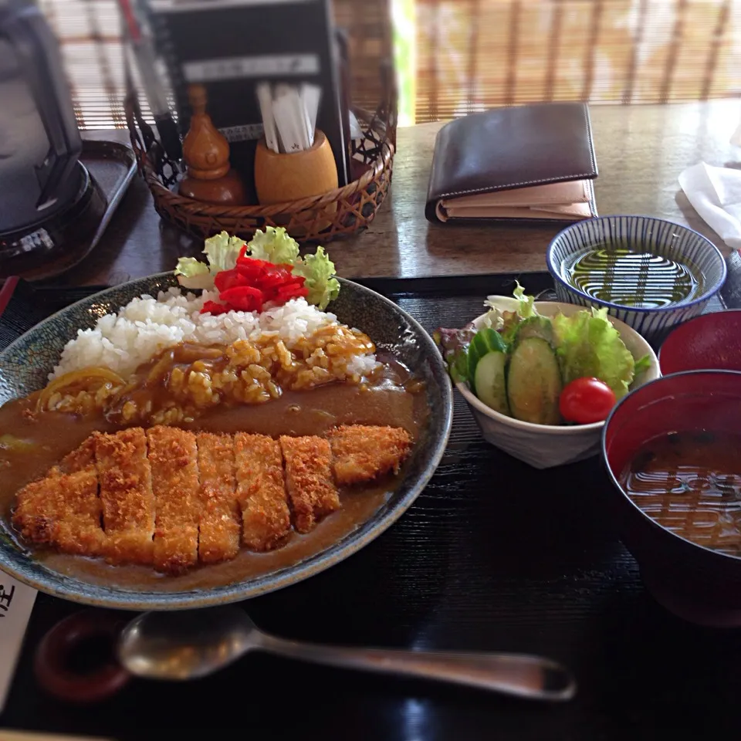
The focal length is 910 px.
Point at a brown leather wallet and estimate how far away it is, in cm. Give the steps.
Pixel: (514, 166)
Endpoints: (431, 180), (593, 152)
Apparent size = sqrt((593 - 431)^2 + (180 - 152)^2) = 164 px
True size ≈ 11.4 cm
Distance = focal length * true size / apparent size = 910 * 11.4 / 164 = 63.3 cm
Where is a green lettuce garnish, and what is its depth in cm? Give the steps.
Pixel: (263, 251)
Endpoints: (181, 257), (333, 269)
Apparent size = sqrt((333 - 181)^2 + (269 - 257)^2) = 152 px
True size ≈ 9.2 cm
Distance = focal length * true size / apparent size = 910 * 9.2 / 152 = 55.1 cm
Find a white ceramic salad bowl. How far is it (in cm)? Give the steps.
Pixel: (549, 435)
Endpoints: (506, 451), (627, 326)
Apparent size = sqrt((627 - 506)^2 + (451 - 326)^2) = 174 px
True size ≈ 8.4 cm
Distance = focal length * true size / apparent size = 910 * 8.4 / 174 = 43.9 cm
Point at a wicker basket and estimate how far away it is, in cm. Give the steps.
Pixel: (289, 215)
Endpoints: (150, 187), (388, 185)
Apparent size = sqrt((388 - 150)^2 + (187 - 185)^2) = 238 px
True size ≈ 15.8 cm
Distance = focal length * true size / apparent size = 910 * 15.8 / 238 = 60.4 cm
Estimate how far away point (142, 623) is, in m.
0.396
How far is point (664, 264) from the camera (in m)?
0.523
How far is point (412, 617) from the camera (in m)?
0.408
